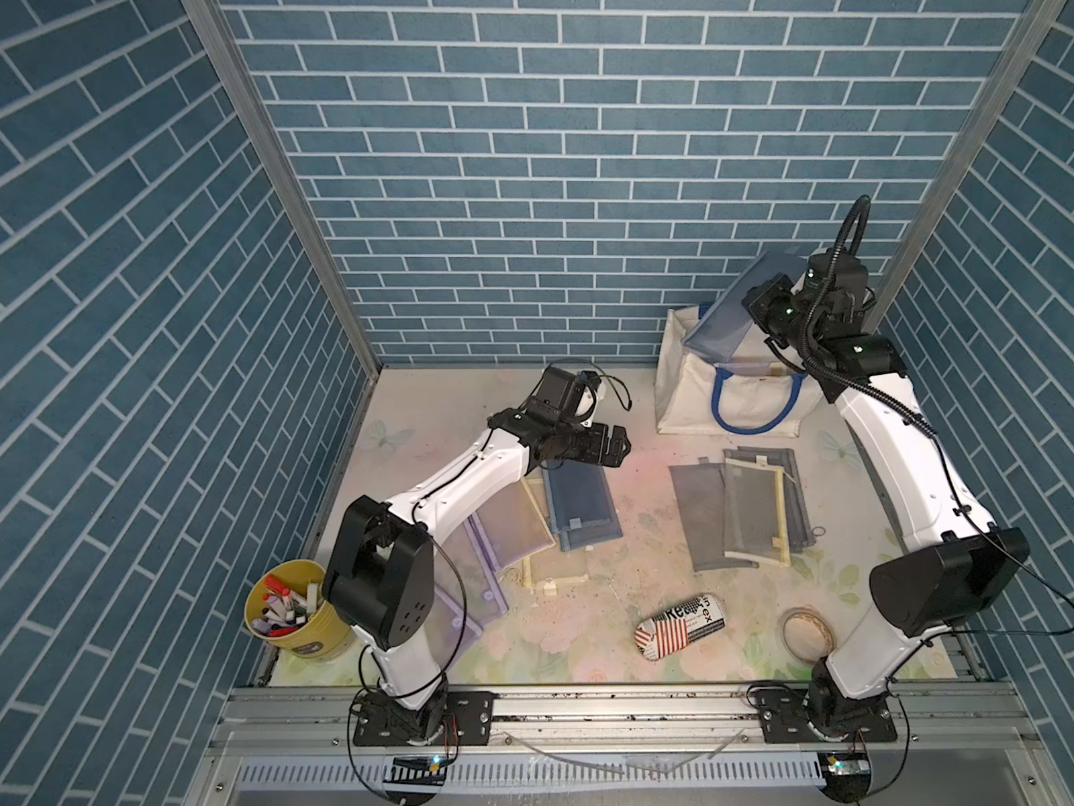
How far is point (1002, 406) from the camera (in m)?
0.794
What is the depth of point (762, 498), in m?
0.991
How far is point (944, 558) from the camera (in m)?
0.435
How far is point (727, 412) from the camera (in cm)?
100.3
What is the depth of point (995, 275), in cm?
80.7
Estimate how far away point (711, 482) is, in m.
1.027
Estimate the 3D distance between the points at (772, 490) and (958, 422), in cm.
34.3
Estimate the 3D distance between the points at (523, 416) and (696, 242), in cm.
58.3
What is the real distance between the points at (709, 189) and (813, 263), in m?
0.423
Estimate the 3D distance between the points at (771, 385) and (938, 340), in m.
0.329
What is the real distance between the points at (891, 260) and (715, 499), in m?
0.625
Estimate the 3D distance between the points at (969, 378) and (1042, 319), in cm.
16.0
